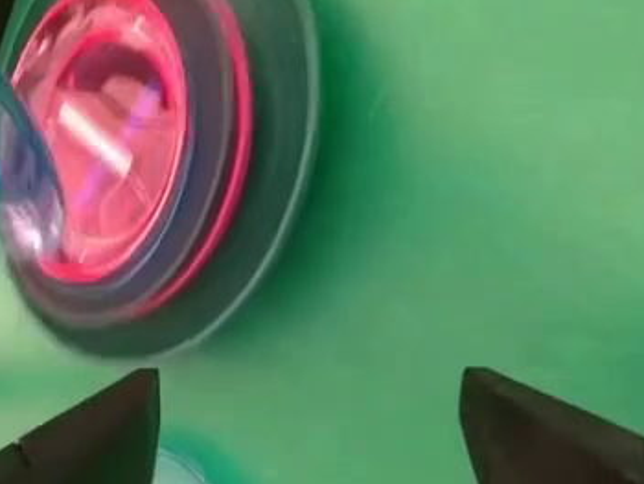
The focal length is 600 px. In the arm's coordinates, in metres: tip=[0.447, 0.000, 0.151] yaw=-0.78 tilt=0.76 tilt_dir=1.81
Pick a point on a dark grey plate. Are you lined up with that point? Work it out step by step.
Dark grey plate: at (267, 157)
Spot straight below the gripper: (531, 341)
Gap right in the image ≈ -0.105 m
Gap up in the image ≈ 0.080 m
Image right, in the arm's axes = (cos(yaw), sin(yaw)) = (cos(-0.78), sin(-0.78)) = (0.711, -0.703)
Image up, in the arm's axes = (-sin(yaw), cos(yaw)) = (0.703, 0.711)
Move = gap right * image right + gap up * image up = -0.105 * (0.711, -0.703) + 0.080 * (0.703, 0.711) = (-0.018, 0.131) m
Goal = tip + move = (0.447, 0.000) + (-0.018, 0.131) = (0.429, 0.131) m
Distance to move = sqrt((-0.018)^2 + 0.131^2) = 0.132 m
Lined up (within 0.02 m)? 0.132 >= 0.02, so no
